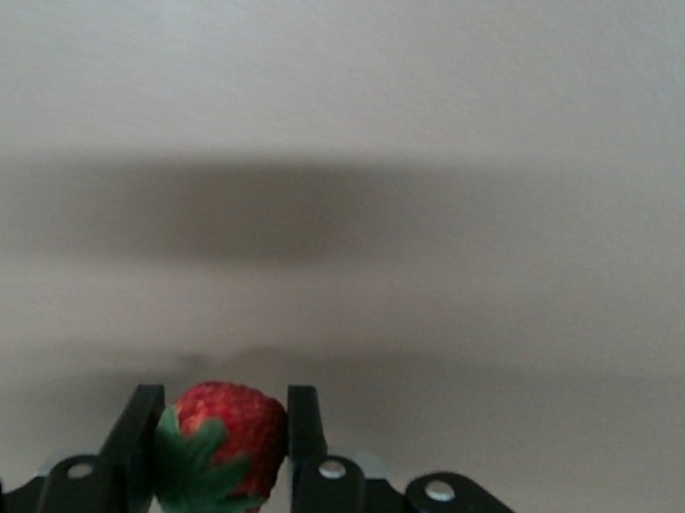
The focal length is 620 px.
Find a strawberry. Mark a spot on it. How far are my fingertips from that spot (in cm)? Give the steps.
Where the fingertips would meet: pixel (222, 422), depth: about 16.4 cm
Strawberry: pixel (221, 435), depth: about 12.9 cm
Ahead = object depth - fingertip depth = 12.9 - 16.4 = -3.5 cm
Right of the fingertips: about 0.2 cm
Down from the fingertips: about -1.0 cm
Total distance = sqrt(ahead^2 + right^2 + down^2) = sqrt((-3.5)^2 + 0.2^2 + (-1.0)^2) = 3.6 cm
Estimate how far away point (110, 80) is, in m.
0.17
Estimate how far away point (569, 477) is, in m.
0.20
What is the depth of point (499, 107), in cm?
17.6
